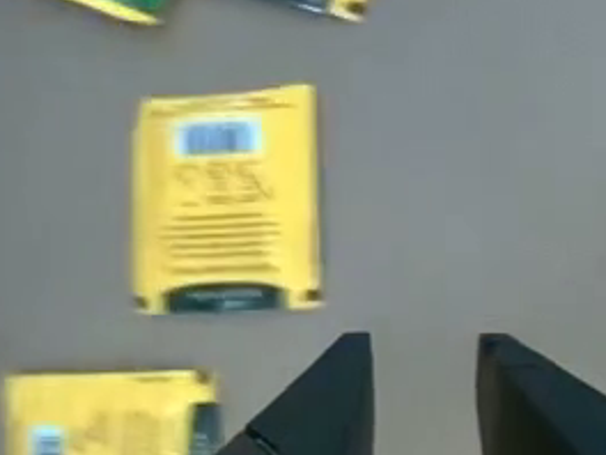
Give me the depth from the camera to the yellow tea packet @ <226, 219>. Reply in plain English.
The depth is 25.3cm.

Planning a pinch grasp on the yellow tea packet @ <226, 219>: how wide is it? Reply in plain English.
About 6.4cm across.

